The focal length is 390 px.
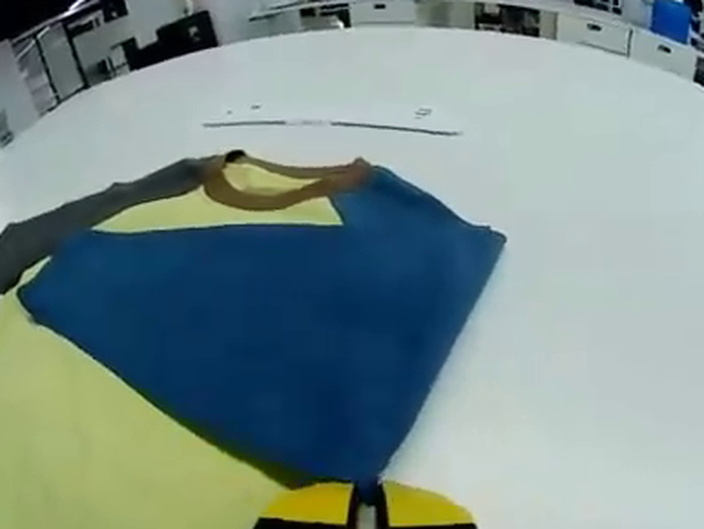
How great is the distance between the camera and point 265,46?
2.701 feet

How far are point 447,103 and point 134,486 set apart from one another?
41.2 cm

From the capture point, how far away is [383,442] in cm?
12.6

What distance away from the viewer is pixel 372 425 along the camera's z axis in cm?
13.2

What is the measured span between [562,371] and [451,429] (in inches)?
2.24

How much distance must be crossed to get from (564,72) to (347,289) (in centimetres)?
52.9

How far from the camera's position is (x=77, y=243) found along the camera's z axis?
0.848ft

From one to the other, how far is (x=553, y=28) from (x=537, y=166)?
80.37 inches

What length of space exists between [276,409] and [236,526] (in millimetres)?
50

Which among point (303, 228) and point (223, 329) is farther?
point (303, 228)

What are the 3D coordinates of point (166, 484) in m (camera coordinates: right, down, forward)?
(-0.077, 0.088, 0.126)

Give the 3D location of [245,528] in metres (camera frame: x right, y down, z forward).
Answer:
(-0.040, 0.095, 0.112)

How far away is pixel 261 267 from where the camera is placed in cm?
20.8

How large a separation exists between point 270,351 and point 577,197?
0.221 meters

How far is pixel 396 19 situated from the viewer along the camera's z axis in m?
1.839

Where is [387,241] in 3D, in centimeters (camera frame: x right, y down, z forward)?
(2.0, -1.3, 21.2)

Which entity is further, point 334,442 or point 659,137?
point 659,137

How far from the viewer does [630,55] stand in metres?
1.394

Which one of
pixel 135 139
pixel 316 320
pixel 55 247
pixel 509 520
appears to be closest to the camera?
pixel 509 520

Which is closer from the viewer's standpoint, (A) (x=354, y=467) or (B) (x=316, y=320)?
(A) (x=354, y=467)

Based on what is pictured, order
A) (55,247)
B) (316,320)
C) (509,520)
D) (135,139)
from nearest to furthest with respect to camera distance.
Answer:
(509,520) < (316,320) < (55,247) < (135,139)

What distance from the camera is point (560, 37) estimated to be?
1540 millimetres

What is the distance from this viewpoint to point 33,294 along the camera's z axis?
8.60 inches
